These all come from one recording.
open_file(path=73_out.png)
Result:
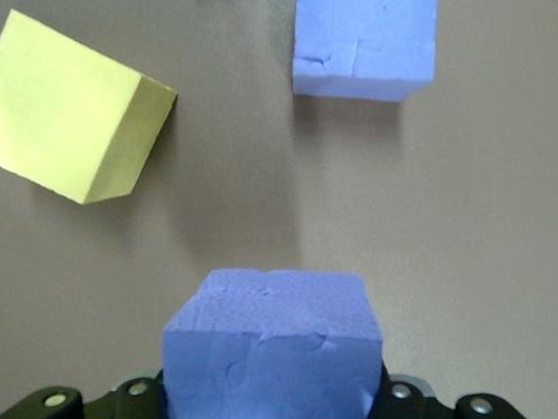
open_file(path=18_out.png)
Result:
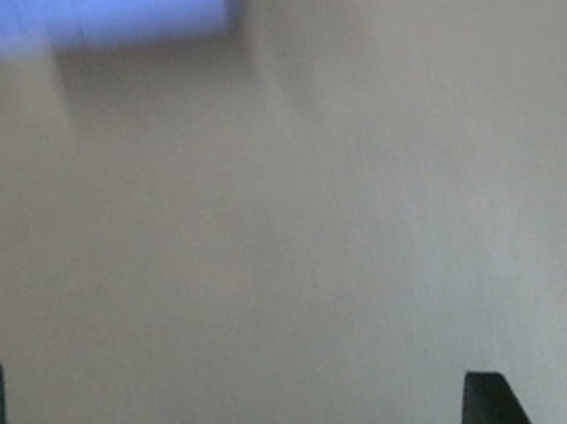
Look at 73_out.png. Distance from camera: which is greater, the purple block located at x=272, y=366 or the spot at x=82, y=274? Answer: spot at x=82, y=274
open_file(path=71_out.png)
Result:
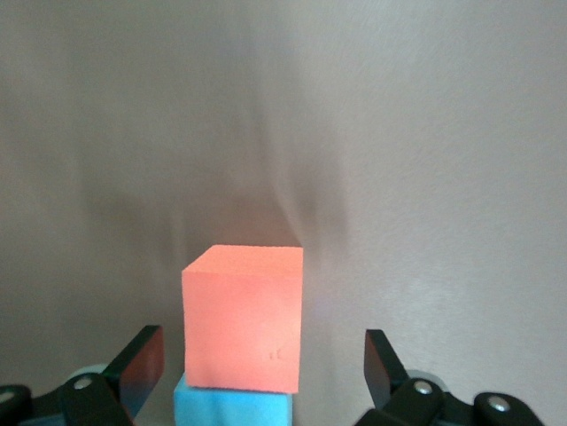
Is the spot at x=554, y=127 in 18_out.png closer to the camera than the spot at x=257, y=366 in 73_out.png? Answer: no
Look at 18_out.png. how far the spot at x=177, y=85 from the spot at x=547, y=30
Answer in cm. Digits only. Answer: 11.9
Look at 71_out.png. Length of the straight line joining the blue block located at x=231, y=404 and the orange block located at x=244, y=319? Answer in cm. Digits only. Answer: 4.7
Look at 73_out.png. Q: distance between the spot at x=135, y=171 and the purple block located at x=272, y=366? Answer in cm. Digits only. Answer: 16.1
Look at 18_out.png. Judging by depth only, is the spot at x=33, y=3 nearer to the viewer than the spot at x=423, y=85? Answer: yes
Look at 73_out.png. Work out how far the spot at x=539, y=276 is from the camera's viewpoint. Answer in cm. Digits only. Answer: 25.3
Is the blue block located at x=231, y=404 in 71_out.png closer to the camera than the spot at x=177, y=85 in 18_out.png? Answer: yes
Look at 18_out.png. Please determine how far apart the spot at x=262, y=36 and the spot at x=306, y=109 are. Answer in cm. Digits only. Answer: 2.7
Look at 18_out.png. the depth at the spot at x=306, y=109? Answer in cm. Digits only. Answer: 24.9
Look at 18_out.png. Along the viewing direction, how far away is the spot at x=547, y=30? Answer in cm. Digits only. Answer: 24.2
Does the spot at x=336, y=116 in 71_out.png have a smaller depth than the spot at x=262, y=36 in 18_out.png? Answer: yes
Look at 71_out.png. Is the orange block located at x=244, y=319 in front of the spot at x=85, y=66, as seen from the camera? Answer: yes
